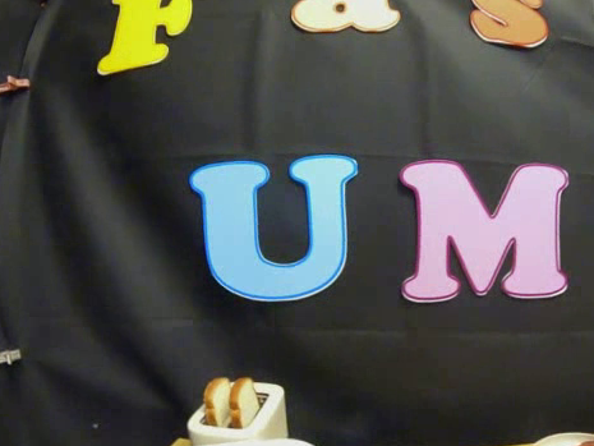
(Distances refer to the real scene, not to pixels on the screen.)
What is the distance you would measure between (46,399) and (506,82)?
4.392ft

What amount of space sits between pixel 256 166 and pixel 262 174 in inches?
0.91

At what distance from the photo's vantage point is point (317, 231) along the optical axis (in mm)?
798

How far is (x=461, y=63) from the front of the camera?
0.772m

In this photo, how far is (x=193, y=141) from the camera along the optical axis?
0.848m

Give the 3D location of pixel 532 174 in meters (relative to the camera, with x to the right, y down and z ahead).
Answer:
(0.472, -0.130, 0.732)

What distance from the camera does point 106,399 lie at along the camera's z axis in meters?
0.803

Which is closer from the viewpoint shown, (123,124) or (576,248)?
(576,248)

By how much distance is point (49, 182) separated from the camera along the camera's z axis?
85.6cm

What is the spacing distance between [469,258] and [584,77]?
0.579 metres

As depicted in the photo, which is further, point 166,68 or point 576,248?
point 166,68

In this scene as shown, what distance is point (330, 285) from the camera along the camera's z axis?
2.573 feet

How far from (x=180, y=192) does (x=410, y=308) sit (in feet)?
1.788

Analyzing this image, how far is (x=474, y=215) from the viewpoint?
75.0 centimetres

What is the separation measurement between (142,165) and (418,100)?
607 mm

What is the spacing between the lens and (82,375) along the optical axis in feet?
2.629

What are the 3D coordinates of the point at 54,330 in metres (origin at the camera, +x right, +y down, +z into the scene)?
(-0.580, 0.261, 0.812)

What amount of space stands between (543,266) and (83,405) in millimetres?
1110

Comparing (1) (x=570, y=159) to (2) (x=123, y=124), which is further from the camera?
(2) (x=123, y=124)

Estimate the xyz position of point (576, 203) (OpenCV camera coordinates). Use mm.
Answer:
(578, -70, 710)

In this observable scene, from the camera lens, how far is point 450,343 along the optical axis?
0.736m
